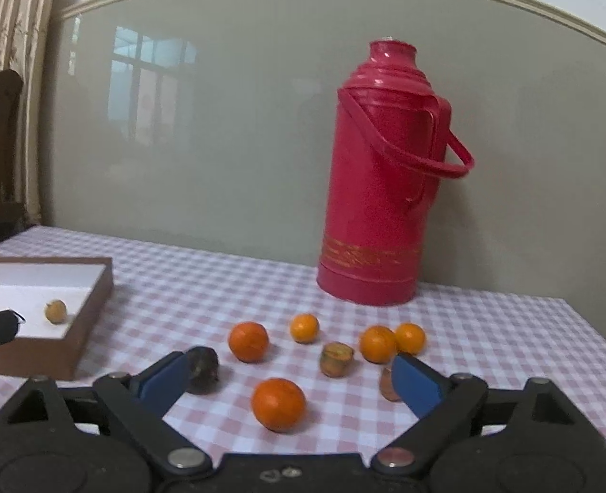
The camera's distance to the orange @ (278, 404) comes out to 235 millimetres.
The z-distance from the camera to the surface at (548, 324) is 450 millimetres.
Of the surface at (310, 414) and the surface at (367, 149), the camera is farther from the surface at (367, 149).
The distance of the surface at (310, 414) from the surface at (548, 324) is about 423 millimetres.
